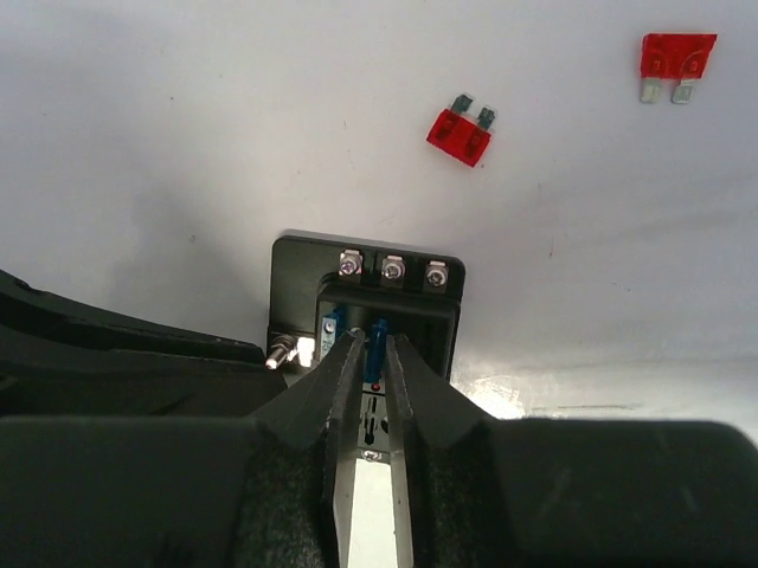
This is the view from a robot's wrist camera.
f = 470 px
Measured along the approach axis, the fingertips are short of the red blade fuse located at <672, 56> by 0.062 metres.
The lateral correction needed for the red blade fuse located at <672, 56> is to the right.
In the left-right direction, the blue fuse located at <377, 342> is displaced from the claw by 0.004 metres right.
